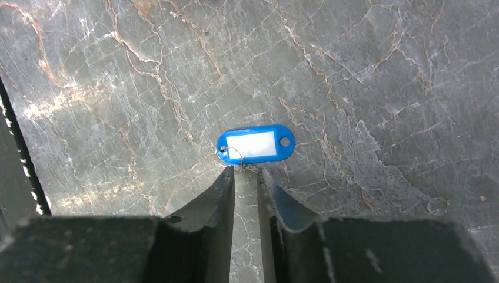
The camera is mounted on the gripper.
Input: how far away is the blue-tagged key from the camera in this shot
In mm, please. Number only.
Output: 156
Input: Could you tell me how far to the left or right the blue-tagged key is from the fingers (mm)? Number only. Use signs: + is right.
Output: 6
